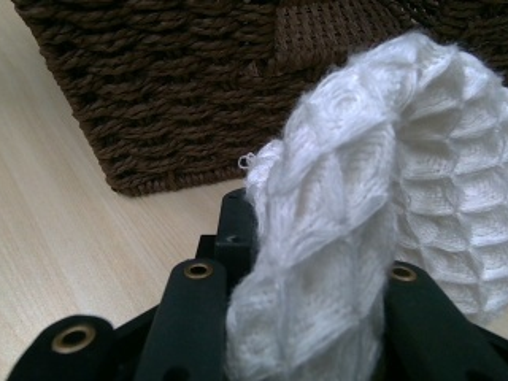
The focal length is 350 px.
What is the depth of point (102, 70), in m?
0.14
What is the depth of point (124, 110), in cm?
15.5
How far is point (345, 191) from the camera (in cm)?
6.3
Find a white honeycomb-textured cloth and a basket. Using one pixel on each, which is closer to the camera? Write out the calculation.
White honeycomb-textured cloth: pixel (404, 172), depth ≈ 9.1 cm
Basket: pixel (183, 73), depth ≈ 15.2 cm
Comparison: 9.1 < 15.2
Answer: white honeycomb-textured cloth
